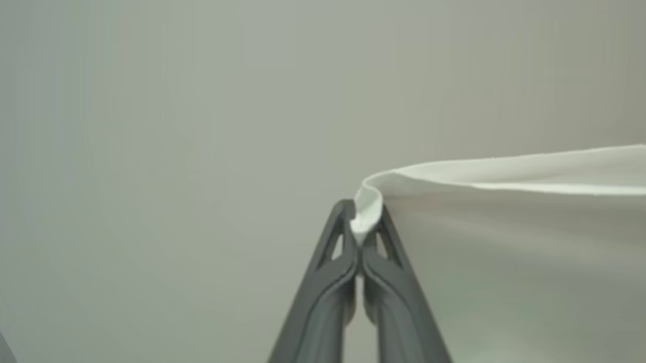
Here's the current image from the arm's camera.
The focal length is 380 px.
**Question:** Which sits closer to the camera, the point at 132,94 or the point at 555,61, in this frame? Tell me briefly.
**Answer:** The point at 132,94 is nearer the lens.

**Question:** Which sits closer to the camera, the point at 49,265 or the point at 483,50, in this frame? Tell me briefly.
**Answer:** The point at 49,265 is nearer the lens.

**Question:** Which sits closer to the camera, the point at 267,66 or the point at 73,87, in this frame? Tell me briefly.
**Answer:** The point at 73,87 is nearer the lens.

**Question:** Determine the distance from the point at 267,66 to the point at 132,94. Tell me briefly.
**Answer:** Roughly 10.8 centimeters.

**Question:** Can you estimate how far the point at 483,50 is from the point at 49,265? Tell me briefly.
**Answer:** My estimate is 41.3 centimeters.

